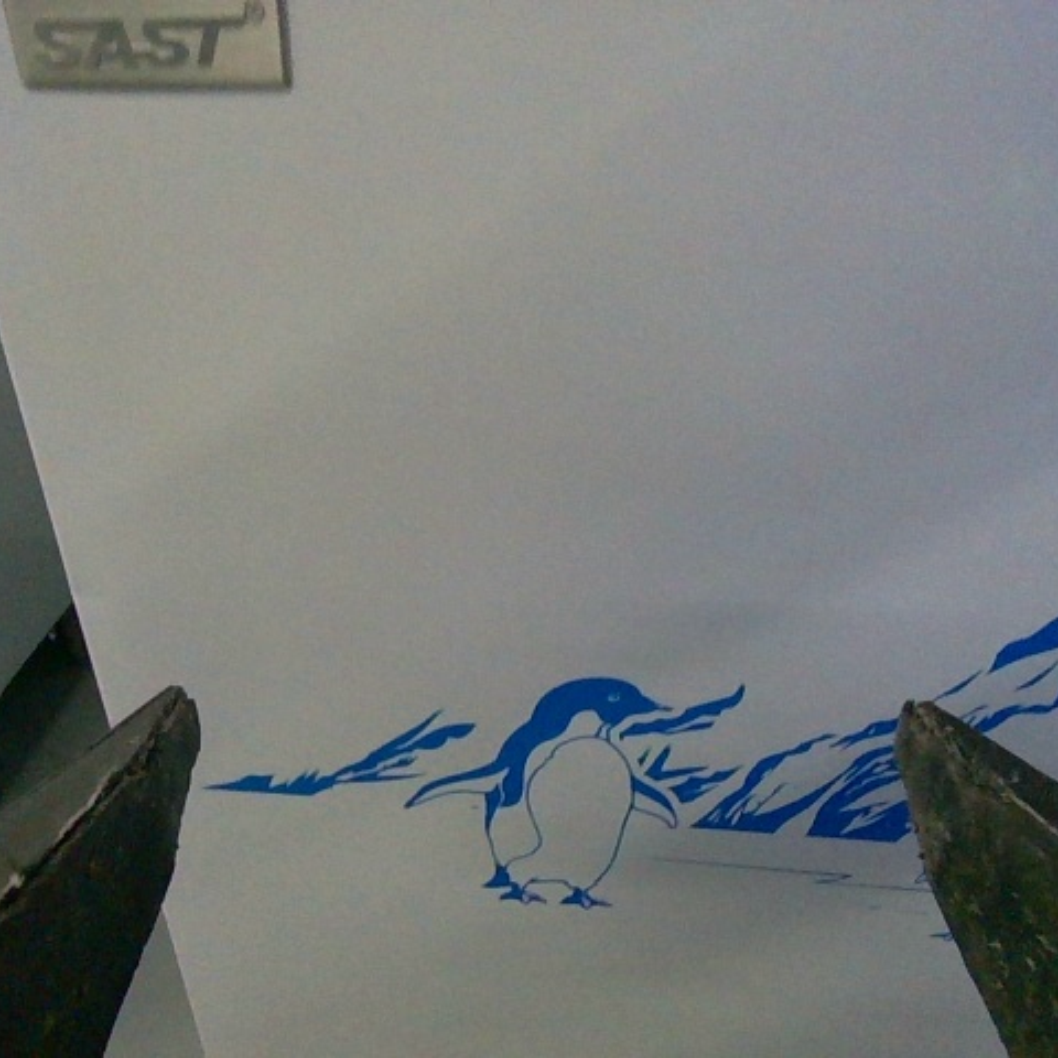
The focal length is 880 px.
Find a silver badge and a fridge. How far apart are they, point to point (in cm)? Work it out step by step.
Silver badge: pixel (148, 40), depth ≈ 21.4 cm
Fridge: pixel (644, 441), depth ≈ 25.8 cm
Gap across the image ≈ 16.0 cm
Depth gap = 25.8 - 21.4 = 4.4 cm
Distance = sqrt(gap across the image^2 + depth gap^2) = sqrt(16.0^2 + 4.4^2) = 16.6 cm
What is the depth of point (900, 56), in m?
0.205
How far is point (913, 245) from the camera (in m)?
0.227
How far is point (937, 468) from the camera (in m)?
0.257
